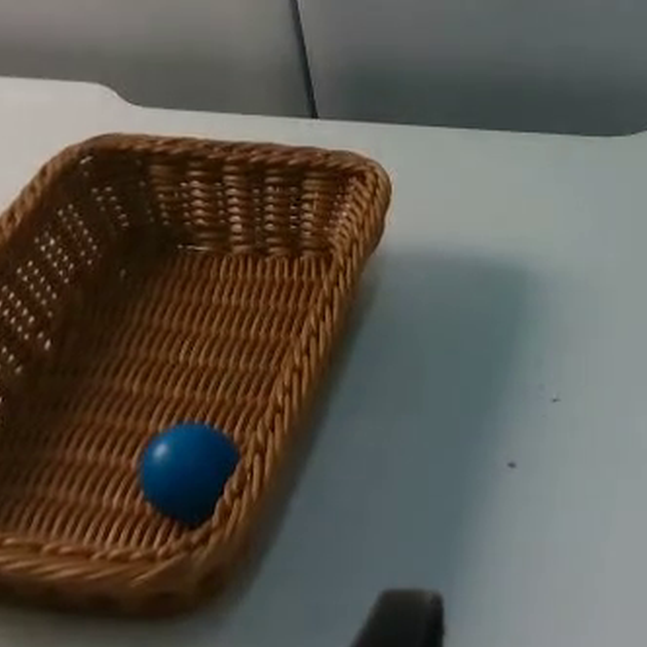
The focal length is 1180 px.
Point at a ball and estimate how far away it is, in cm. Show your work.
Pixel: (188, 470)
Opposite edges: (161, 515), (207, 423)
Apparent span = √((207 - 161)² + (515 - 423)²) = 103 px
Real span ≈ 4.3 cm
Distance = focal length × real span / apparent span = 1180 × 4.3 / 103 = 49.3 cm
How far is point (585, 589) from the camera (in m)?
0.478
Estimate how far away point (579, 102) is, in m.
0.829
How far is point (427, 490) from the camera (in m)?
0.526
